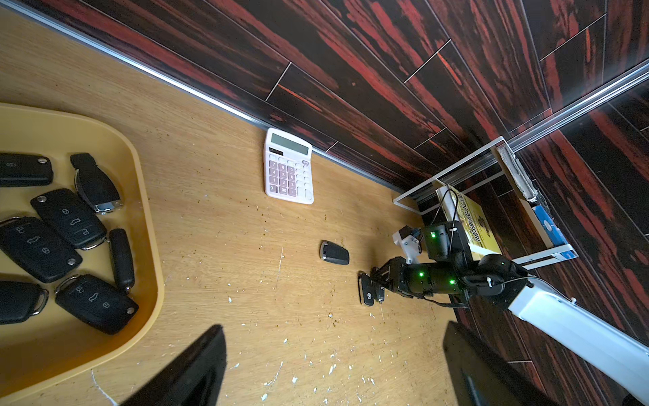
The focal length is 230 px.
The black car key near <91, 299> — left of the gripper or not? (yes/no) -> yes
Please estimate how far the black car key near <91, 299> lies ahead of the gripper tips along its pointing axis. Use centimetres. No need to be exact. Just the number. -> 11
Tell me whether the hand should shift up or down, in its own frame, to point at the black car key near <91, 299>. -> down
